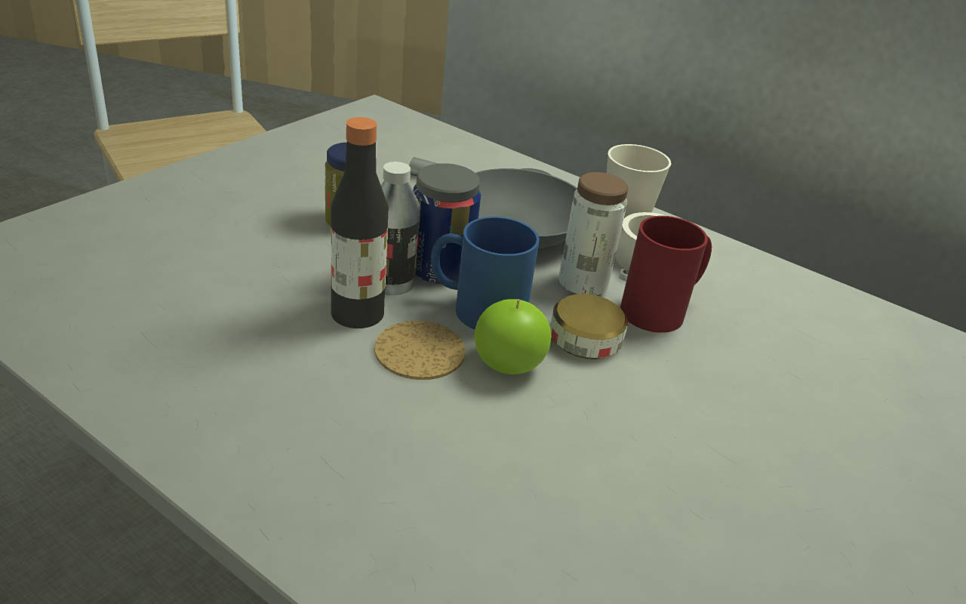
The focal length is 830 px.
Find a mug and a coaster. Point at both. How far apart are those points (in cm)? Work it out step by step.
Mug: pixel (664, 272), depth: about 93.3 cm
Coaster: pixel (419, 349), depth: about 90.0 cm
Difference across the image: about 28.5 cm
Depth difference = 93.3 - 90.0 = 3.3 cm
Straight-line distance = sqrt(difference across the image^2 + depth difference^2) = sqrt(28.5^2 + 3.3^2) = 28.7 cm
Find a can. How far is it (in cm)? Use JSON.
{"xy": [588, 326], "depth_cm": 91.4}
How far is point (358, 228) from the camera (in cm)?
85.3
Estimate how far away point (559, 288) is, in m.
1.04
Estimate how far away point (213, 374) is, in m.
0.84
